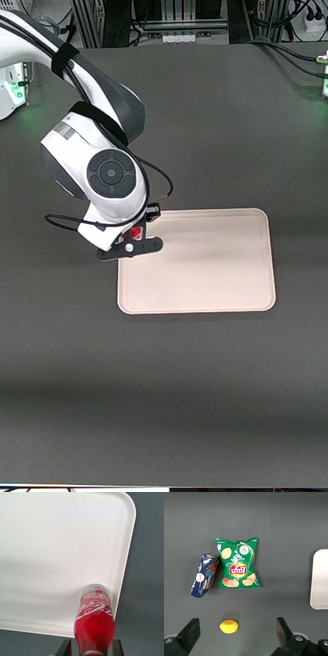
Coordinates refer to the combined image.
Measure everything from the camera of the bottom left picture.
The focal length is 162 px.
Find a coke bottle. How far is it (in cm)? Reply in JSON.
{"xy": [94, 631], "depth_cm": 16.9}
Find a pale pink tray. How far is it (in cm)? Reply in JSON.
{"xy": [26, 555], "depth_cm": 27.6}
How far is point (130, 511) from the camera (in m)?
0.256
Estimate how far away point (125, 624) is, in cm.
33.2
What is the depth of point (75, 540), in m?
0.270
